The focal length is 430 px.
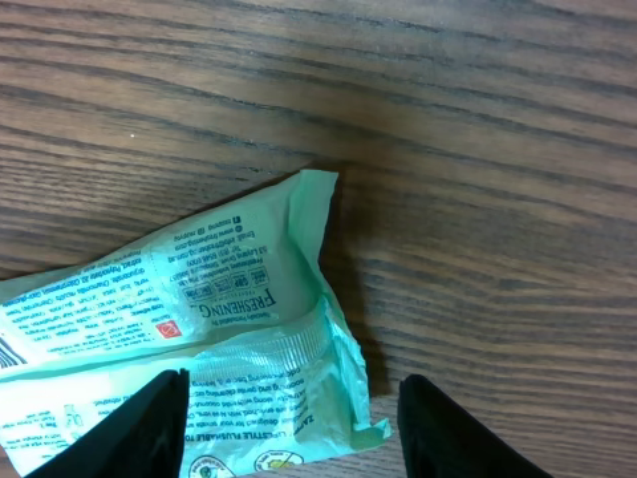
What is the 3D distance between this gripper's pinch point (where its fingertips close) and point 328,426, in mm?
27

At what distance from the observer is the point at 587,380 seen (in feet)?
0.413

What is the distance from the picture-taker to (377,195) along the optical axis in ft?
0.373

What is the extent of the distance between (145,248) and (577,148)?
0.112 m

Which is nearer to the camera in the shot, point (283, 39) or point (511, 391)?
point (283, 39)

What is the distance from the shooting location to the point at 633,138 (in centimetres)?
10.6

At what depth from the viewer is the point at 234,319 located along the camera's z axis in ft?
0.362

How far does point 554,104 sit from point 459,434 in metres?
0.081

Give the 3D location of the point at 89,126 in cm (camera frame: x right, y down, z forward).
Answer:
(-6.2, -3.0, 11.2)

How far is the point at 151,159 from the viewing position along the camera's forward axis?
0.114m

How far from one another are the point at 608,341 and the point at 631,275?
20 millimetres

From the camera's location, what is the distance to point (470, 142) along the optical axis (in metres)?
0.108

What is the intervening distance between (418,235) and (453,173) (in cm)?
1.8

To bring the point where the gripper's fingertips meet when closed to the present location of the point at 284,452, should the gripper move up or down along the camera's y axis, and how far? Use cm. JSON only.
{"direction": "down", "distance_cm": 2.4}

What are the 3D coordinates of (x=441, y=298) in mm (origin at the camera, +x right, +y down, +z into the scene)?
(34, 16, 121)

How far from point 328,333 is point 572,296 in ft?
0.219

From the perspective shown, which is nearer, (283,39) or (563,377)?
(283,39)

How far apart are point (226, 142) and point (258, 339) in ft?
0.169

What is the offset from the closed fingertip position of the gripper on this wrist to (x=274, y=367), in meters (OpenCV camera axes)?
(-0.006, -0.002, 0.015)

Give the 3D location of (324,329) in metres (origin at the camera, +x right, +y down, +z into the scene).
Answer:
(0.001, 0.023, 0.111)

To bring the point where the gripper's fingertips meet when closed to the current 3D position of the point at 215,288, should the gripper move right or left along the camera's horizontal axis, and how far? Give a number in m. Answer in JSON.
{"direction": "left", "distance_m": 0.021}

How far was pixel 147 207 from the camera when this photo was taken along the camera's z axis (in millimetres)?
118

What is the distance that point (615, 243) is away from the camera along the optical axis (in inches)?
4.48

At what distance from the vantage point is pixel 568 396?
128 millimetres
